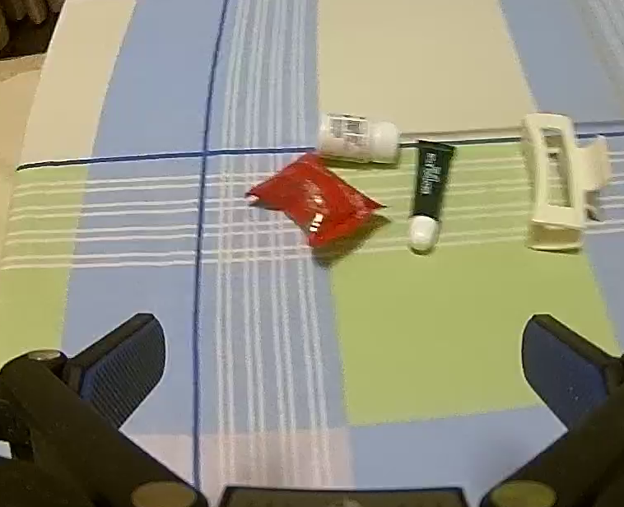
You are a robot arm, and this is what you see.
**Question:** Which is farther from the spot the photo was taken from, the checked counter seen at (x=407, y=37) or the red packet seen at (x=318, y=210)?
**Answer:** checked counter

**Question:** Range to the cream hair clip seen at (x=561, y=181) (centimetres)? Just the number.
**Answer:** 33.4

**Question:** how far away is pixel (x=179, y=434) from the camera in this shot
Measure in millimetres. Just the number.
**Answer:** 283

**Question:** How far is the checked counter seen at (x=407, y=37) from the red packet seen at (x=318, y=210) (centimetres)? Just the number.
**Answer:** 17.8

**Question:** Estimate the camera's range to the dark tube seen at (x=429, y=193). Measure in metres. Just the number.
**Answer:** 0.340

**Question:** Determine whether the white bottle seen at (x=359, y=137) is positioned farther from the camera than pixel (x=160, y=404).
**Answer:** Yes.

